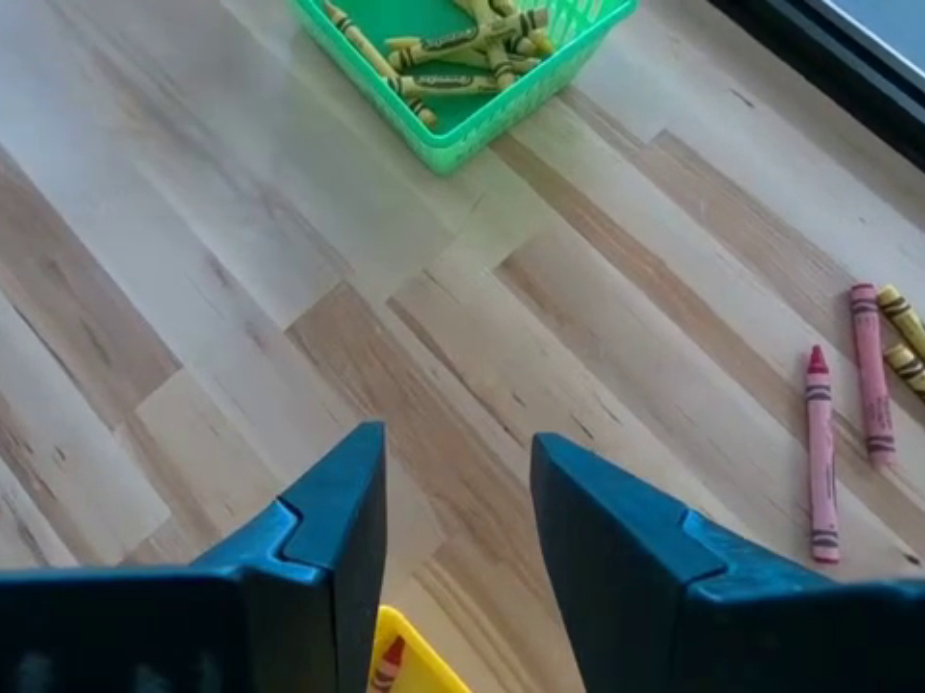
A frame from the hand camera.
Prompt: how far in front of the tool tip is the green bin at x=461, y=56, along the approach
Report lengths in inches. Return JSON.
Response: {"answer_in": 9.6}

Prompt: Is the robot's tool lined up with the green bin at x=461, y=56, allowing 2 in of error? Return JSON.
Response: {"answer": false}

